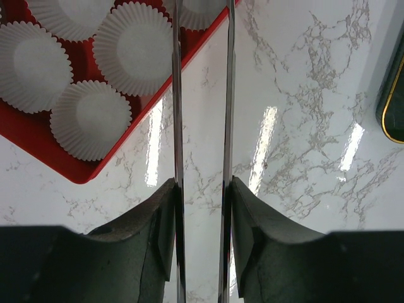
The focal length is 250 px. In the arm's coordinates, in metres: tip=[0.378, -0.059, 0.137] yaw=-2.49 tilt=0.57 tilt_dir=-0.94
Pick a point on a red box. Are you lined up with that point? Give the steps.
Red box: pixel (38, 135)
Going straight down, the gripper lands at: (202, 133)
Offset right in the picture ≈ -0.153 m
Offset up in the picture ≈ 0.011 m
Picture right, in the arm's axes = (cos(yaw), sin(yaw)) = (cos(-2.49), sin(-2.49)) = (-0.795, -0.606)
Picture up, in the arm's axes = (-sin(yaw), cos(yaw)) = (0.606, -0.795)
Move = offset right · picture right + offset up · picture up = -0.153 · (-0.795, -0.606) + 0.011 · (0.606, -0.795) = (0.128, 0.084) m
Goal = tip + move = (0.378, -0.059) + (0.128, 0.084) = (0.506, 0.025) m
Distance to move = √(0.128² + 0.084²) = 0.153 m
Lined up (within 0.02 m)? 0.153 ≥ 0.02, so no
